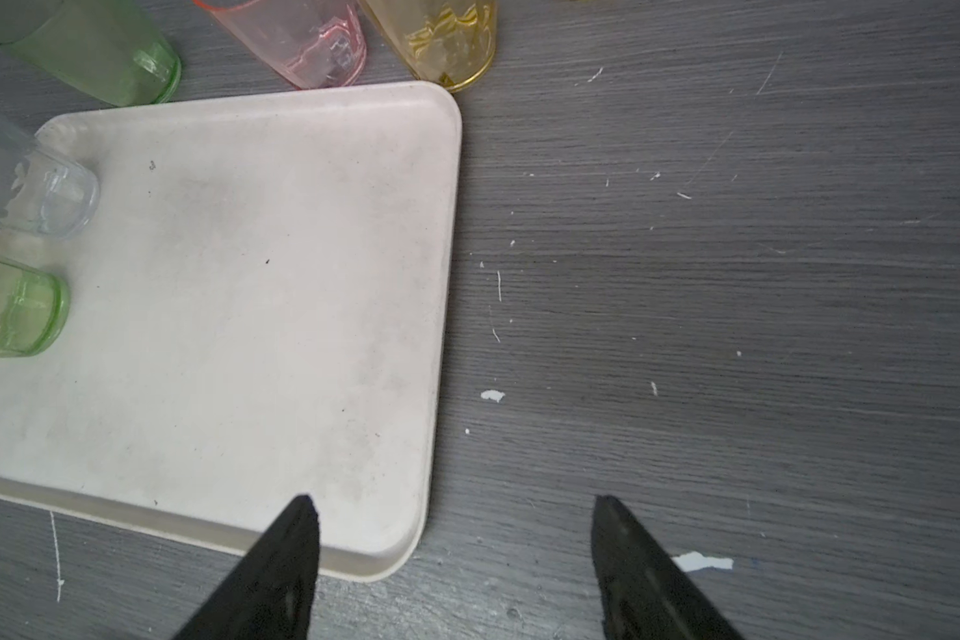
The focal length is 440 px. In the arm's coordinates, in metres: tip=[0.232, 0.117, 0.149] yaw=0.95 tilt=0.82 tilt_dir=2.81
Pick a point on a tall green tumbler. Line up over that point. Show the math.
Tall green tumbler: pixel (60, 15)
Spot straight below the gripper: (545, 459)
Gap right in the image ~ -0.280 m
Gap up in the image ~ 0.241 m
Image right, in the arm's axes = (cos(yaw), sin(yaw)) = (cos(0.95), sin(0.95)) = (0.582, 0.813)
Image up, in the arm's axes = (-sin(yaw), cos(yaw)) = (-0.813, 0.582)
Move = gap right * image right + gap up * image up = -0.280 * (0.582, 0.813) + 0.241 * (-0.813, 0.582) = (-0.359, -0.087) m
Goal = tip + move = (0.232, 0.117) + (-0.359, -0.087) = (-0.127, 0.030) m
Distance to move = sqrt((-0.359)**2 + (-0.087)**2) = 0.369 m
Already lined up (within 0.02 m)? 0.369 >= 0.02, so no
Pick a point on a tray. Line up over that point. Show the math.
Tray: pixel (233, 381)
Spot straight below the gripper: (545, 459)
Gap right in the image ~ -0.191 m
Gap up in the image ~ 0.037 m
Image right, in the arm's axes = (cos(yaw), sin(yaw)) = (cos(0.95), sin(0.95)) = (0.582, 0.813)
Image up, in the arm's axes = (-sin(yaw), cos(yaw)) = (-0.813, 0.582)
Move = gap right * image right + gap up * image up = -0.191 * (0.582, 0.813) + 0.037 * (-0.813, 0.582) = (-0.141, -0.134) m
Goal = tip + move = (0.232, 0.117) + (-0.141, -0.134) = (0.091, -0.017) m
Distance to move = sqrt((-0.141)**2 + (-0.134)**2) = 0.195 m
Already lined up (within 0.02 m)? 0.195 >= 0.02, so no
